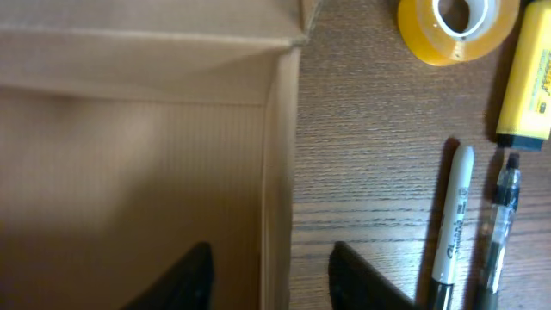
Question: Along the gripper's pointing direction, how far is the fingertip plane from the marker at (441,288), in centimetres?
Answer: 5 centimetres

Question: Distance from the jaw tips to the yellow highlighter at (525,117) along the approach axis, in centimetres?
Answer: 8 centimetres

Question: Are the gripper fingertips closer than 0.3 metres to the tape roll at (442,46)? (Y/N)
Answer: Y

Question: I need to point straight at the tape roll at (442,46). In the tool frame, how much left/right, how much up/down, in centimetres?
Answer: Right: 9 centimetres and up: 6 centimetres

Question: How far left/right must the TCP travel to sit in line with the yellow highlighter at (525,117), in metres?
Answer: Right: 0.14 metres

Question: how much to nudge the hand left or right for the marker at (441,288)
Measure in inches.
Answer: Right: 4 inches

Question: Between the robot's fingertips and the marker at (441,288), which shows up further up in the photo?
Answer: The robot's fingertips

